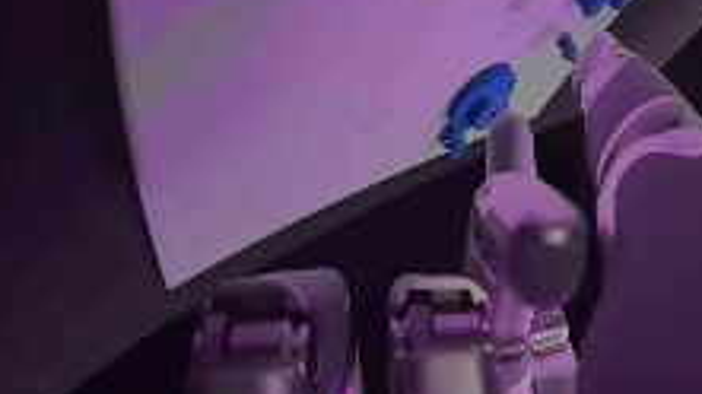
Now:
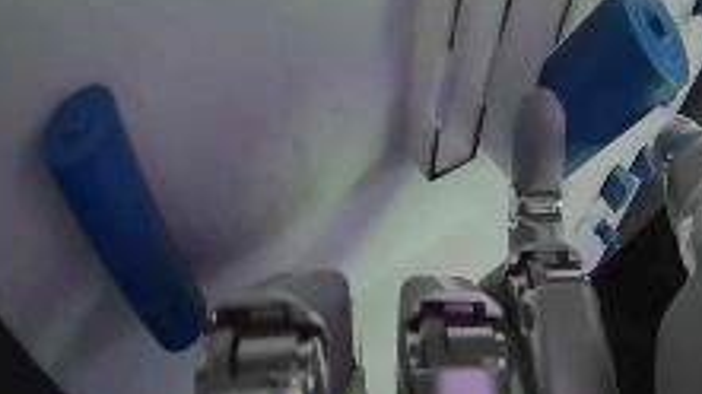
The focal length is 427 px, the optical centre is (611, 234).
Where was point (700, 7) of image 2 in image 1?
out of view
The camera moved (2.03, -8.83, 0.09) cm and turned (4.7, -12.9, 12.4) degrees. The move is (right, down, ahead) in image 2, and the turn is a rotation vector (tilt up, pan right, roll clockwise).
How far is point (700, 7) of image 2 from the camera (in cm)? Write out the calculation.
Match in image 1: out of view, so can't triangulate
Depth ≈ 22.2 cm
